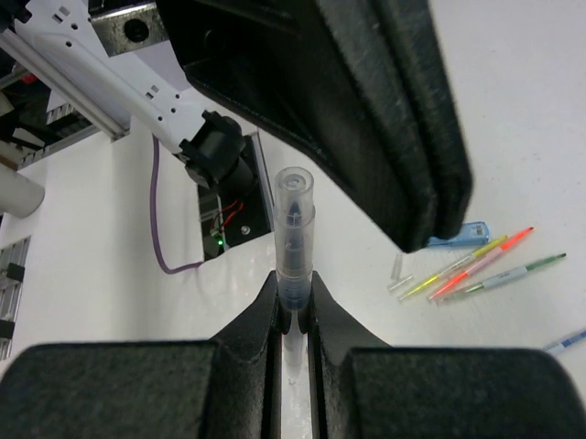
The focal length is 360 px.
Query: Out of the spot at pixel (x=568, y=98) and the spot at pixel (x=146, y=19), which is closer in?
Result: The spot at pixel (x=146, y=19)
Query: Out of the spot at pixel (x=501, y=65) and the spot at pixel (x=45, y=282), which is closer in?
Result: The spot at pixel (x=501, y=65)
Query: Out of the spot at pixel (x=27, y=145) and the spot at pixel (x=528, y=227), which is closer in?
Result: The spot at pixel (x=528, y=227)
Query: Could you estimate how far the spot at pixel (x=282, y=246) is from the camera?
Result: 85 millimetres
